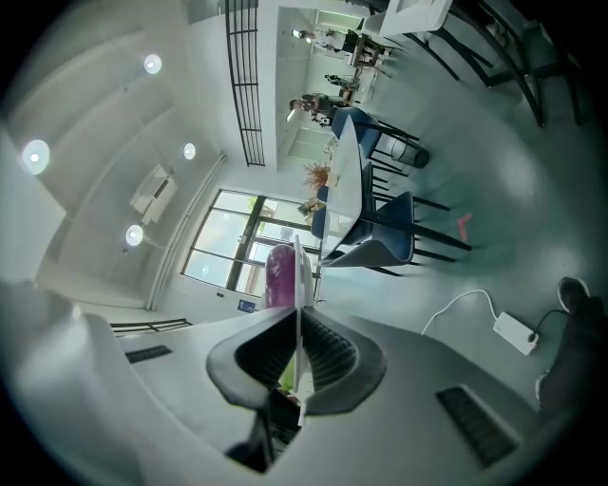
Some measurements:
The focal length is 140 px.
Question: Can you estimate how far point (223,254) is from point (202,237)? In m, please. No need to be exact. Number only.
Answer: 1.1

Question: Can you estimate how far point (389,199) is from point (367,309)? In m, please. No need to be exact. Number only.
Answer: 1.2

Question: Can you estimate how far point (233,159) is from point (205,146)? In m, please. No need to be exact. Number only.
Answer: 1.3

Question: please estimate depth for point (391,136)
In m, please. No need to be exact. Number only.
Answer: 1.1

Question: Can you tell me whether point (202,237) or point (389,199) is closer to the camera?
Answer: point (389,199)

